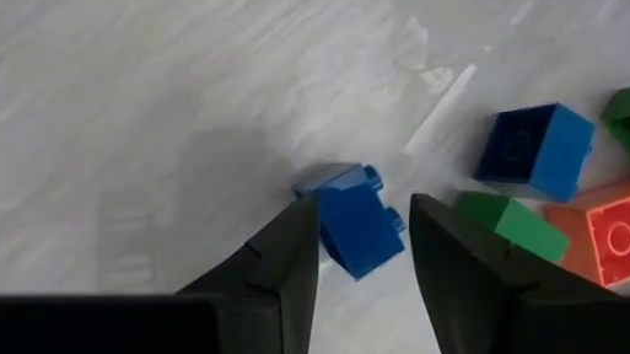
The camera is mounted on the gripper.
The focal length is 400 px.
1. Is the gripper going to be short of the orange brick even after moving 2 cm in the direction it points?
Yep.
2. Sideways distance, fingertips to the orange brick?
Right by 11.5 cm.
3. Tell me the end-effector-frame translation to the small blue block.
Left by 0.1 cm, down by 0.9 cm, forward by 1.3 cm.
